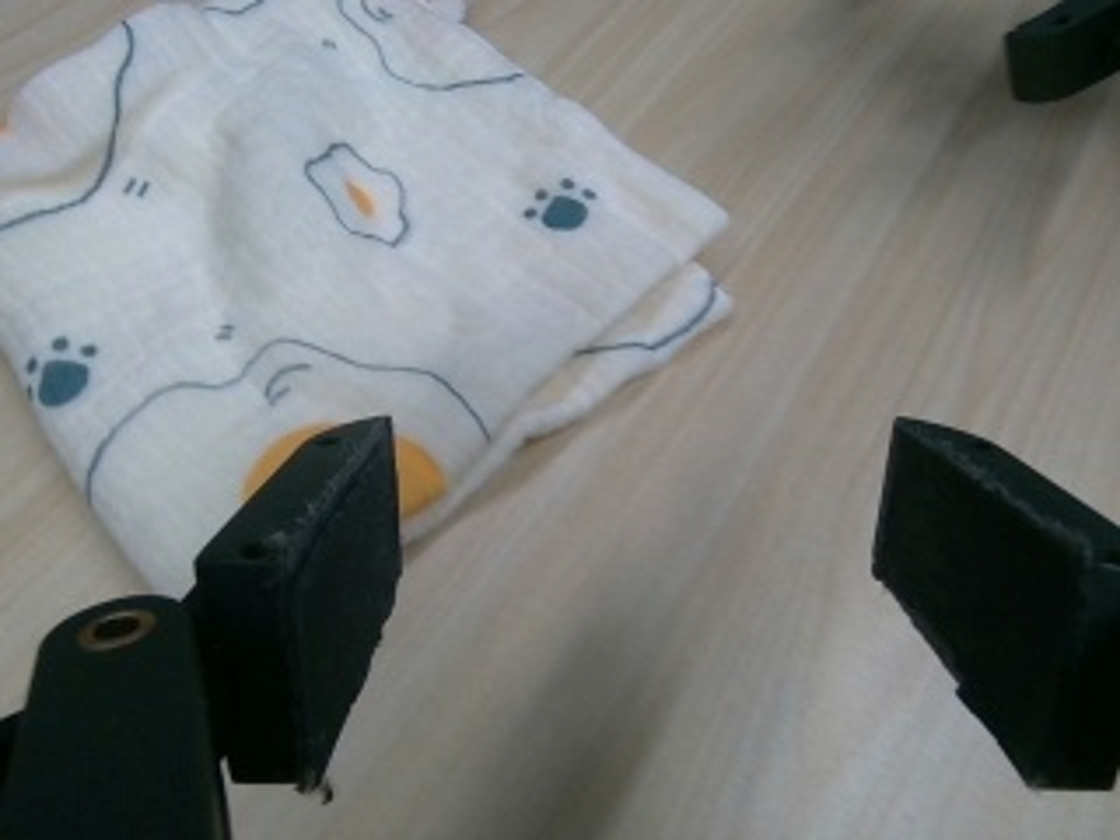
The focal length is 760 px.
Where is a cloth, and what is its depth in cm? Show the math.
Pixel: (306, 246)
Edge pixels: (42, 425), (558, 95)
Size in pixels = sqrt((558 - 42)**2 + (425 - 95)**2) = 612 px
Physical size ~ 14.4 cm
Depth = focal length * physical size / size in pixels = 760 * 14.4 / 612 = 17.9 cm
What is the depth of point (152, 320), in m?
0.160
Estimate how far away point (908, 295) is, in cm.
20.6
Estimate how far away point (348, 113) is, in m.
0.196
